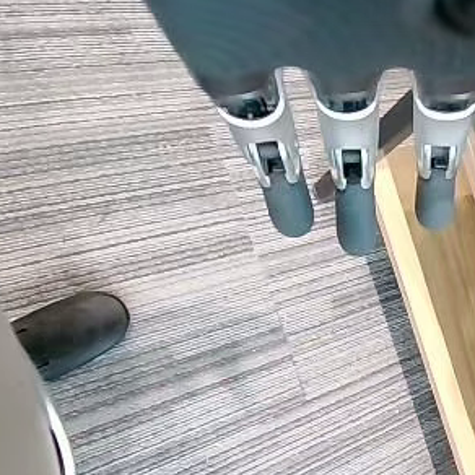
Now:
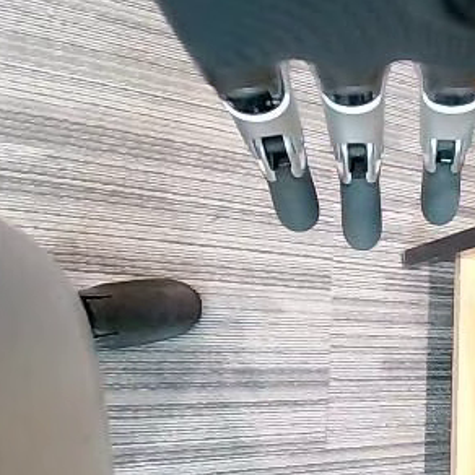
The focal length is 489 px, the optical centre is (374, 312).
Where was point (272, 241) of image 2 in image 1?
[174, 220]
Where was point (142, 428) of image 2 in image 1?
[116, 444]
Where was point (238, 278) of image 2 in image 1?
[153, 269]
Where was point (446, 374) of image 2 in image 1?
[396, 293]
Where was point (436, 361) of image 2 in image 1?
[384, 283]
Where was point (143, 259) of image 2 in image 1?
[47, 282]
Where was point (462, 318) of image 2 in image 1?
[390, 233]
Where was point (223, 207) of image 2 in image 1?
[108, 201]
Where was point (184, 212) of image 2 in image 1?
[68, 220]
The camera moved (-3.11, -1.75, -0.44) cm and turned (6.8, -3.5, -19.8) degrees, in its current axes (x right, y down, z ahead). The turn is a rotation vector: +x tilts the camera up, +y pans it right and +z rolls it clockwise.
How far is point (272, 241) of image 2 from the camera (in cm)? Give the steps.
Match in image 1: (174, 220)
Lens distortion: small
Corrected for the turn = (174, 220) rotated by (-6.8, 3.5, 19.8) degrees = (243, 225)
Disparity in x = 243 - 272 = -29 px
Pixels from centre = 243 - 374 = -131 px
Depth = (focal length · move right - pixels from centre · move ahead) / disparity = (489 · (-3.11) - (-131) · (-0.44)) / (-29) = (-1520.79 - 57.64) / (-29) = -1578.43 / (-29) = 54.4 cm
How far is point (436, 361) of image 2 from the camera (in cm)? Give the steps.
Match in image 1: (384, 283)
Lens distortion: small
Corrected for the turn = (384, 283) rotated by (-6.8, 3.5, 19.8) degrees = (413, 350)
Disparity in x = 413 - 436 = -23 px
Pixels from centre = 413 - 374 = 39 px
Depth = (focal length · move right - pixels from centre · move ahead) / disparity = (489 · (-3.11) - 39 · (-0.44)) / (-23) = (-1520.79 - (-17.16)) / (-23) = -1503.63 / (-23) = 65.4 cm
